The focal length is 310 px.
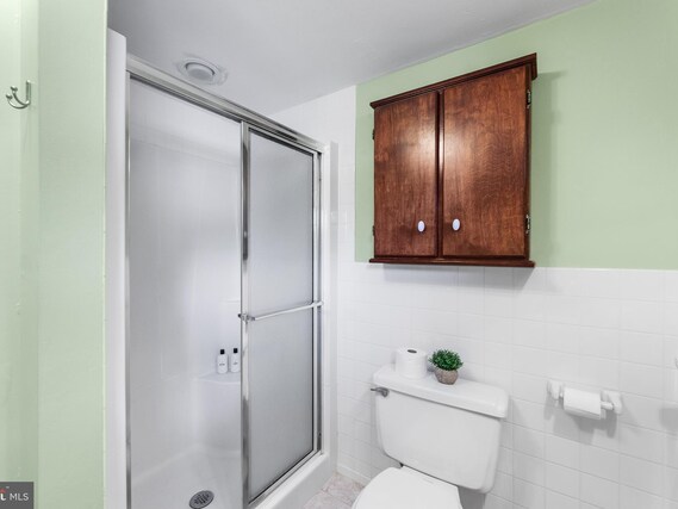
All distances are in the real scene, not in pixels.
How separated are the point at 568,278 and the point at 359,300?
94cm

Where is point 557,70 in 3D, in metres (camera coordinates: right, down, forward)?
(0.85, -0.72, 1.23)

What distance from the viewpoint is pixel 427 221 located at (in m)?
1.35

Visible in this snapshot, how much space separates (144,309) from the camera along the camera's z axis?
1698mm

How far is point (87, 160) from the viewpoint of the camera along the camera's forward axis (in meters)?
0.76

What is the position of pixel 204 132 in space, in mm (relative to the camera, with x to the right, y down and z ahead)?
(-764, -688, 1731)

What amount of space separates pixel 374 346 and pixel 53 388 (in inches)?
50.7

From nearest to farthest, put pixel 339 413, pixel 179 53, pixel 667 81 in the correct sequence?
pixel 667 81 → pixel 179 53 → pixel 339 413

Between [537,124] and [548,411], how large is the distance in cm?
114

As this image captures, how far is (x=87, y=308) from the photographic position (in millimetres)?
758

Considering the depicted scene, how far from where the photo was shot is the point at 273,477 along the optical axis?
151 cm

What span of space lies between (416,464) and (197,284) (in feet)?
5.04

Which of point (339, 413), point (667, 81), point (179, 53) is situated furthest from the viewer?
point (339, 413)

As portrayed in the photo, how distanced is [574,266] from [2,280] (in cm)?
179

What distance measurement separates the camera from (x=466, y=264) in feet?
4.13

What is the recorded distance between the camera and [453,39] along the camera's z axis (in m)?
1.36

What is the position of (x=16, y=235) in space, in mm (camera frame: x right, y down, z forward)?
(-814, -48, 759)

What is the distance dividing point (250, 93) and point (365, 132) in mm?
723

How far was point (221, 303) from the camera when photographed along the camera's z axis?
2.04 metres

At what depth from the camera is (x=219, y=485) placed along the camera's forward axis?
1637mm

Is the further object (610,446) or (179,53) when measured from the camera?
(179,53)

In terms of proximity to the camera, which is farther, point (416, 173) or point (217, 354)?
point (217, 354)

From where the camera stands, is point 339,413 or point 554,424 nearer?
point 554,424
